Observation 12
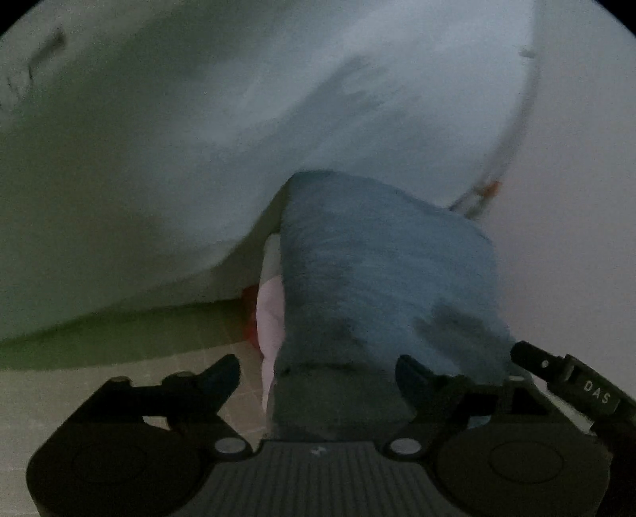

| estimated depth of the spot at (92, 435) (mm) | 48 |
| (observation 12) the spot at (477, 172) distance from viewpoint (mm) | 375 |
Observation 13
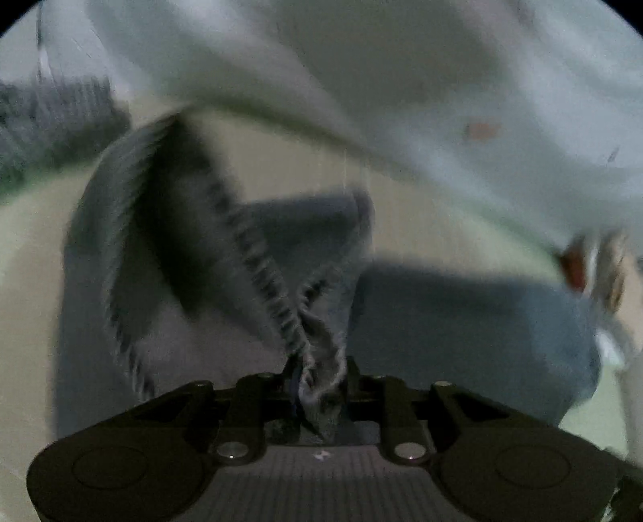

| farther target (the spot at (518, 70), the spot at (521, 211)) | spot at (521, 211) |
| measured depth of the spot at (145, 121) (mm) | 317 |
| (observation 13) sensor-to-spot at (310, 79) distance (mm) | 345 |
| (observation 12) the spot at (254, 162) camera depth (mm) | 249 |
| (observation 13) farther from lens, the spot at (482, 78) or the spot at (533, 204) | spot at (533, 204) |
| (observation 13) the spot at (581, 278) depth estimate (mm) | 539 |
